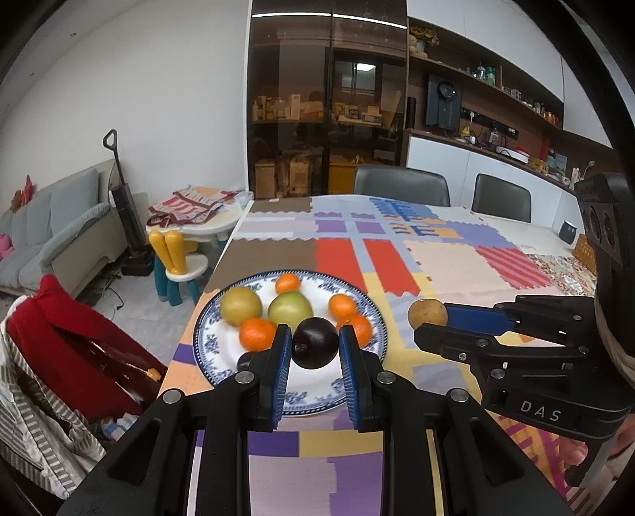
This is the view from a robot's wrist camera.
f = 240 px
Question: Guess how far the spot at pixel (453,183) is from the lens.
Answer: 45.6 in

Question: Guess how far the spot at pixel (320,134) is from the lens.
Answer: 47.1 in

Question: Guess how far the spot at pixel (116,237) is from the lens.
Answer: 57.3 in

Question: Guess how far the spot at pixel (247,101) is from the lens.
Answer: 39.2 in

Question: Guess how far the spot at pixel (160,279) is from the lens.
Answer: 49.1 in

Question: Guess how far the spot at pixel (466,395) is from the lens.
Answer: 2.5 in

